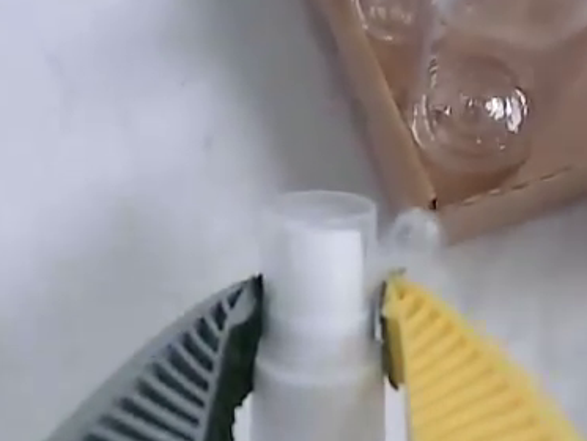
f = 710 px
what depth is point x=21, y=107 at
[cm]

27.7

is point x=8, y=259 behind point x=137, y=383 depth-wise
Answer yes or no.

Yes.

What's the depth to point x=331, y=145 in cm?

25.6

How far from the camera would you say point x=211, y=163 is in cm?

26.0

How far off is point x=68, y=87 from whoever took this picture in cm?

27.8

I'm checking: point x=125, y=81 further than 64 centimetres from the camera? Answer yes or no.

No.

